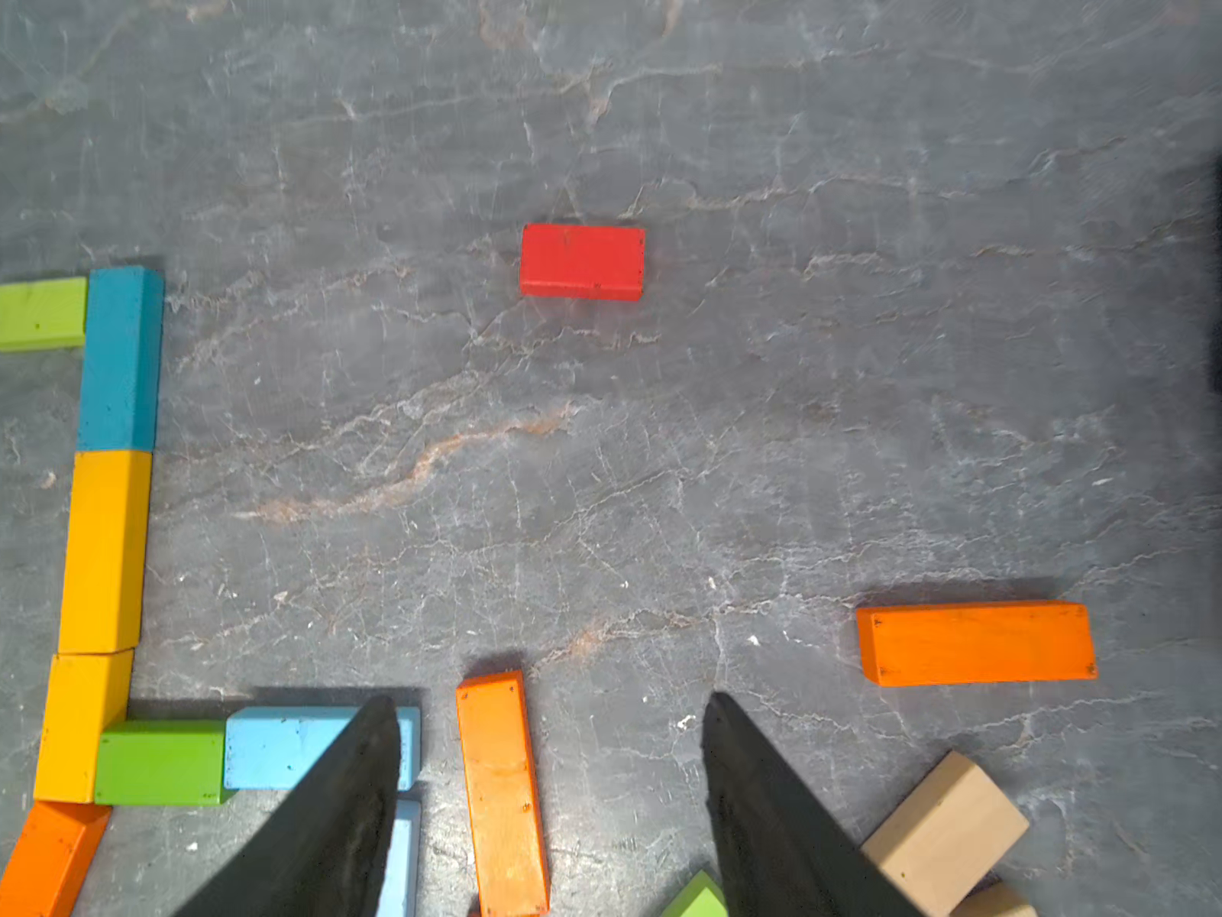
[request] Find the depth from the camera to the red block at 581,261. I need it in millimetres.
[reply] That's 252 mm.
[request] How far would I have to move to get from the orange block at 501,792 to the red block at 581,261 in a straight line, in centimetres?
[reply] Somewhere around 23.1 cm.
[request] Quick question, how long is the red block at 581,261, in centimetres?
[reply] around 6.1 cm
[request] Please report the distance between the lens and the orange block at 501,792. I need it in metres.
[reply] It's roughly 0.225 m from the lens.
